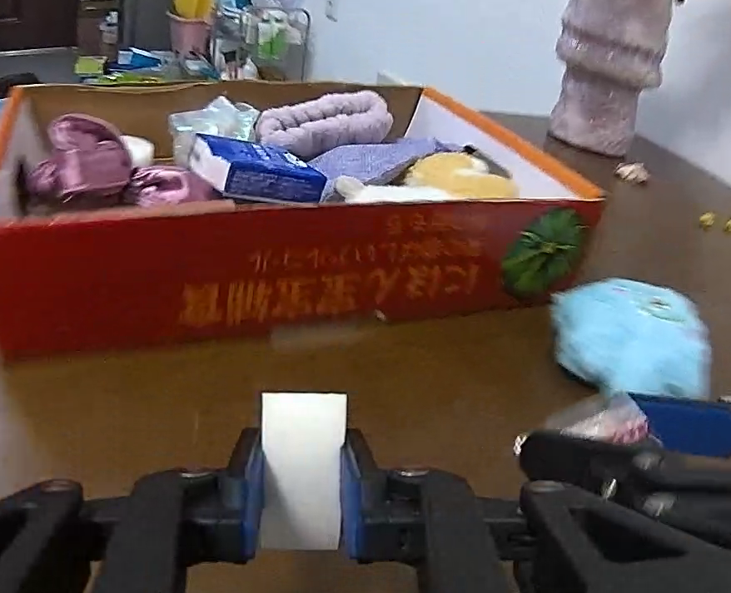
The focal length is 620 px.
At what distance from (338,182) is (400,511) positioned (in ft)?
0.87

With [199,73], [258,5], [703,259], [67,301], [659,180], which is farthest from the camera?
[199,73]

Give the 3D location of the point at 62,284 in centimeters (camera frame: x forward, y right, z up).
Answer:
(23.1, -12.2, 0.5)

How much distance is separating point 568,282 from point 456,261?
9.1cm

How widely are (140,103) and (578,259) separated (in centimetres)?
31.6

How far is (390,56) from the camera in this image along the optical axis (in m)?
1.56

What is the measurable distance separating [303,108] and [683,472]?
0.37m

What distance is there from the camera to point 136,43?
2.72 metres

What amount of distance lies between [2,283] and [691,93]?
87.7 cm

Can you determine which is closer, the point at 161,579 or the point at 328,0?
the point at 161,579

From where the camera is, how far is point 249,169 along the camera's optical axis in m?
0.35

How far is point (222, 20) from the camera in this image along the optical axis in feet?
6.67

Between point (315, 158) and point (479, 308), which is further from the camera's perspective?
point (315, 158)

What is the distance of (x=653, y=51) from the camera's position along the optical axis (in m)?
0.62

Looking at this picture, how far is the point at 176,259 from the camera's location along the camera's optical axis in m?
0.25

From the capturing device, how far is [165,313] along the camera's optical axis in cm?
26.0

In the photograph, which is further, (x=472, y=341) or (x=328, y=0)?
(x=328, y=0)

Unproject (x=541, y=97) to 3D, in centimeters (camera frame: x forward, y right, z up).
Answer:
(108.9, 33.4, 36.8)

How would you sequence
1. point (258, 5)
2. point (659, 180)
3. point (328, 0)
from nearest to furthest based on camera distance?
point (659, 180)
point (328, 0)
point (258, 5)

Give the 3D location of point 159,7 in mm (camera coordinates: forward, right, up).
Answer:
(2649, -968, 1404)

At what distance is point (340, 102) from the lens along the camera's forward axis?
0.44m

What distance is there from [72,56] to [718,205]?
417.0 centimetres

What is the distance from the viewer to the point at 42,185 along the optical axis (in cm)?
31.6
